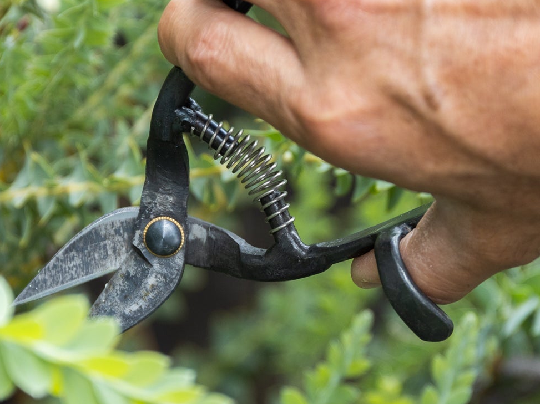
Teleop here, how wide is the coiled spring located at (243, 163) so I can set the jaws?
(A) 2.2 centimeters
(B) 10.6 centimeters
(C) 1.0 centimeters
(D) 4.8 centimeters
C

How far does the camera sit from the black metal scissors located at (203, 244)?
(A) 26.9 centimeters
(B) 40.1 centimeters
B

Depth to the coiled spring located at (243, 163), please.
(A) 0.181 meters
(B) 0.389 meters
B

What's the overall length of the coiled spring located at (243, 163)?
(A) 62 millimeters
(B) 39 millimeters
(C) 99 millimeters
B

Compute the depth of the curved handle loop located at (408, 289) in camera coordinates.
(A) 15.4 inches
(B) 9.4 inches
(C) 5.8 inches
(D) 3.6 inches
A

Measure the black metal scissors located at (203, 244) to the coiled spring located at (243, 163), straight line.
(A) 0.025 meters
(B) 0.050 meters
A

